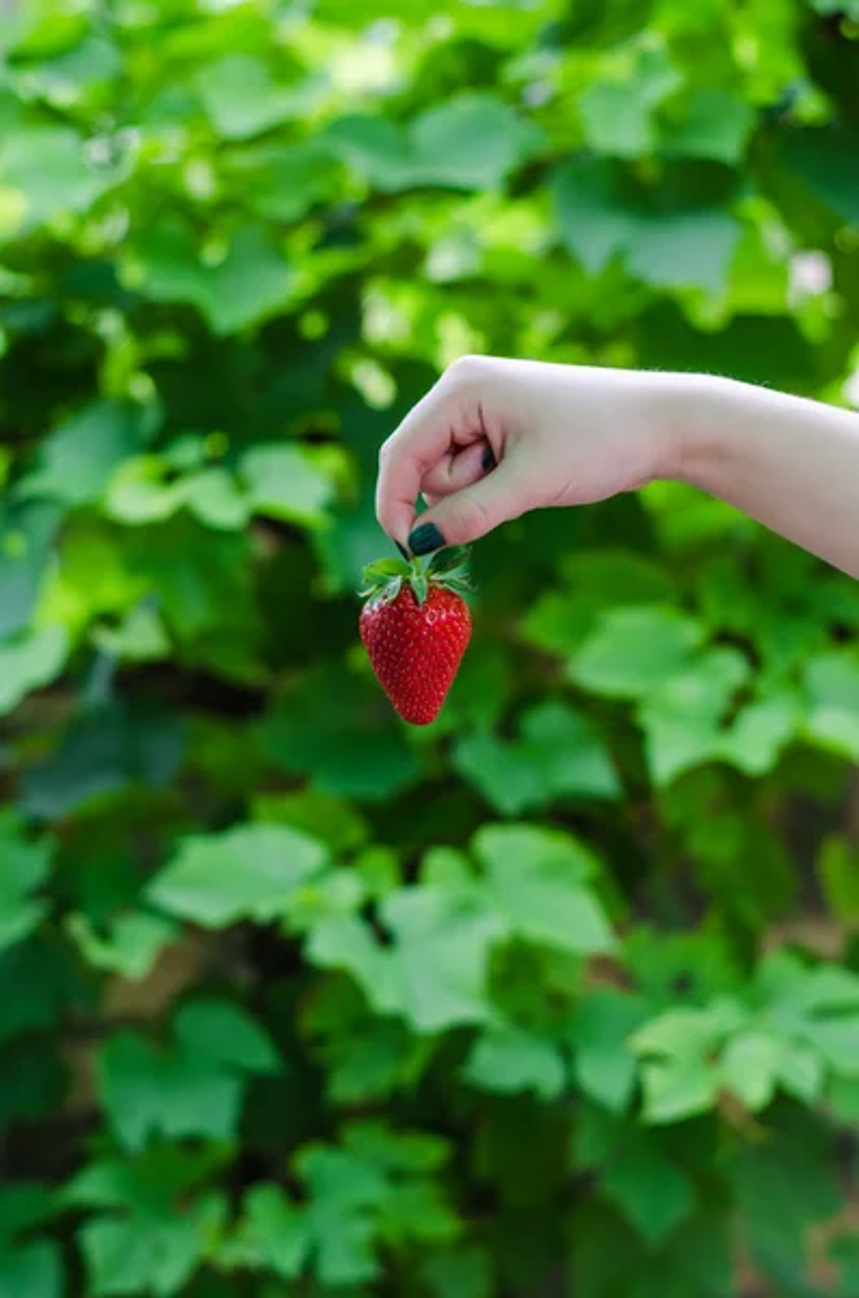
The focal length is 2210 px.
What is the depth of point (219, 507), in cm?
98.1
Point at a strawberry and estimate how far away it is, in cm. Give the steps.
Pixel: (416, 628)
Opposite edges: (412, 723), (420, 559)
Span in the image = sqrt((420 - 412)^2 + (723 - 559)^2) = 164 px
Actual span: about 5.0 cm
Distance = focal length * actual span / span in the image = 2210 * 5.0 / 164 = 67.4 cm
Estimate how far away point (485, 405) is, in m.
0.615
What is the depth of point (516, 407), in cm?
61.3
